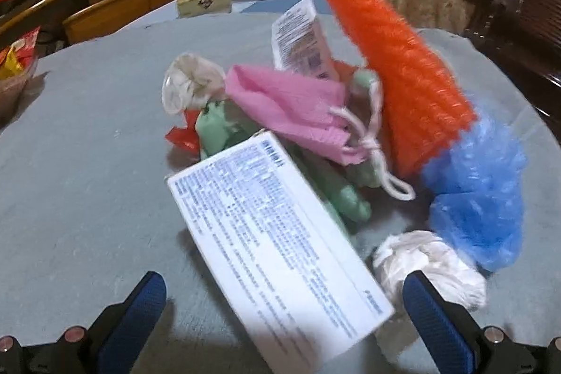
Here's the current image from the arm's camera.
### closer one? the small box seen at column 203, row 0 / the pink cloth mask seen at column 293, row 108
The pink cloth mask.

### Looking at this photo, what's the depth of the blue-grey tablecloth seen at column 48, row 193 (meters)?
~0.200m.

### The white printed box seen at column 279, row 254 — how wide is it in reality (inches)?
~2.1in.

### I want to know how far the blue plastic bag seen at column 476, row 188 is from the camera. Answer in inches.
~4.9in.

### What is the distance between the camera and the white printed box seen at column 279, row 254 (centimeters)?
~11.2cm.

